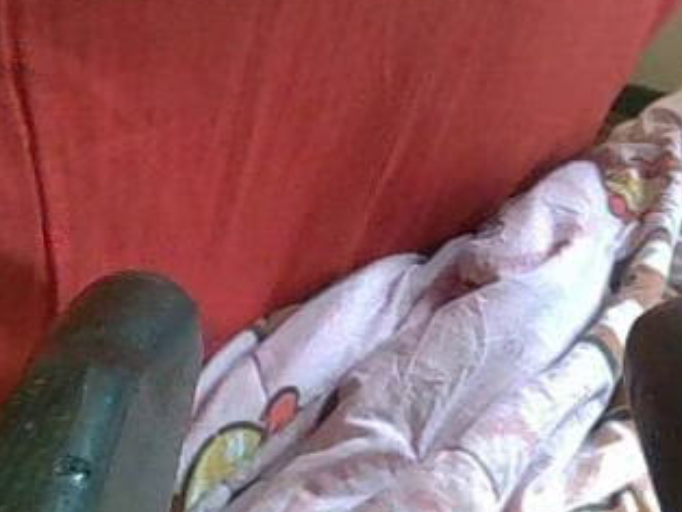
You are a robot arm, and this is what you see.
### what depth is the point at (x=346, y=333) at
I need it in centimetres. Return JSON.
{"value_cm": 54.3}

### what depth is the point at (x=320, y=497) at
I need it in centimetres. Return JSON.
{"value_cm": 46.0}

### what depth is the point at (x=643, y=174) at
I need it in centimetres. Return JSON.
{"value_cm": 78.4}

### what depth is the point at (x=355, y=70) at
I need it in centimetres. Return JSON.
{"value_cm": 39.6}

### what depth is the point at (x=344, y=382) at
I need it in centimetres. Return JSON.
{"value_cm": 51.4}

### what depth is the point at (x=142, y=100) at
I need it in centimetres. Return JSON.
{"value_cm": 28.5}

